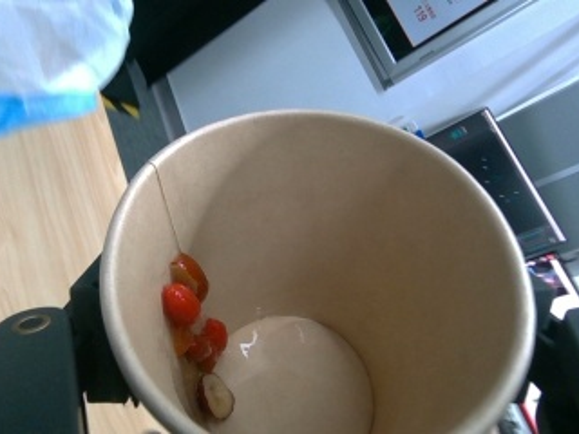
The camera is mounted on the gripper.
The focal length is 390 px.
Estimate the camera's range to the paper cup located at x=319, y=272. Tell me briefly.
The camera is 0.5ft from the paper cup located at x=319, y=272.
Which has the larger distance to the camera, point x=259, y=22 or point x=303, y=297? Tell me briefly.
The more distant is point x=259, y=22.
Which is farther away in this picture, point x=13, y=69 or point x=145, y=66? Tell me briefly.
It's point x=145, y=66.
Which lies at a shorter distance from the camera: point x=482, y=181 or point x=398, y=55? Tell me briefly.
point x=398, y=55
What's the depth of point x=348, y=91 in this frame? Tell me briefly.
Maybe 4.8ft.
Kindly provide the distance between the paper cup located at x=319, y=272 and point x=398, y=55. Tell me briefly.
The distance is about 4.7ft.
